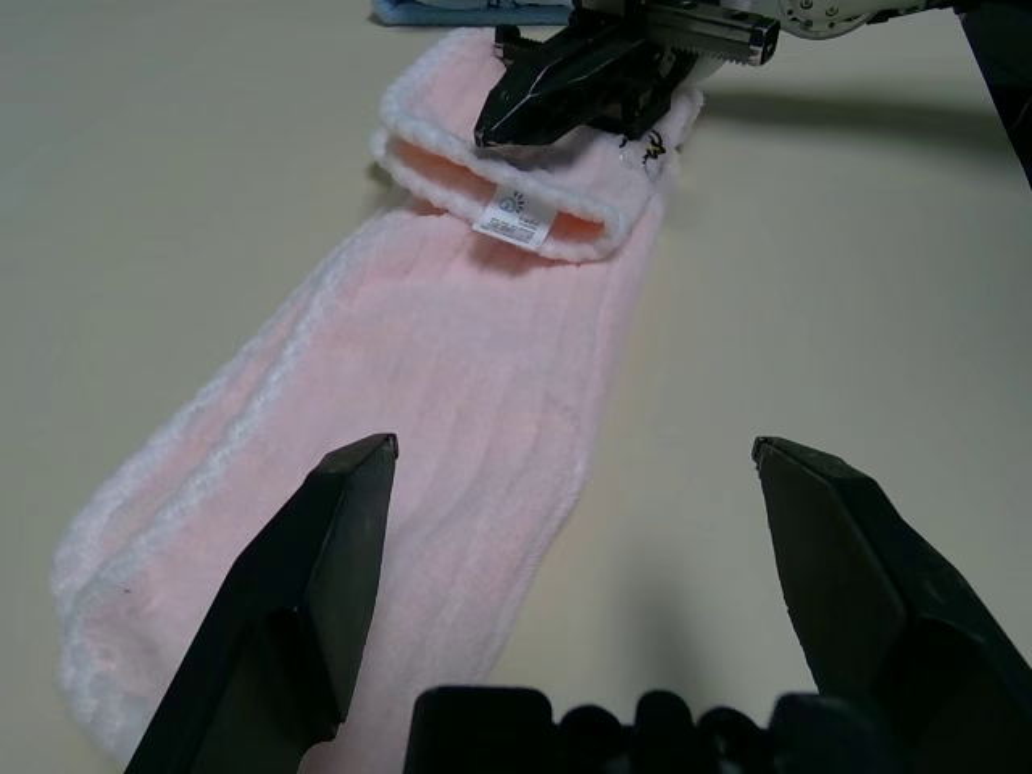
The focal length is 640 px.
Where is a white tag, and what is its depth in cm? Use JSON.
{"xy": [513, 218], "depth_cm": 24.5}
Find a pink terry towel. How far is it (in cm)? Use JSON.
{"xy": [445, 337], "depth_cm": 22.3}
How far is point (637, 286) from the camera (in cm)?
25.3
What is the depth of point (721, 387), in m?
0.220
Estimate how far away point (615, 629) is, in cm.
16.6
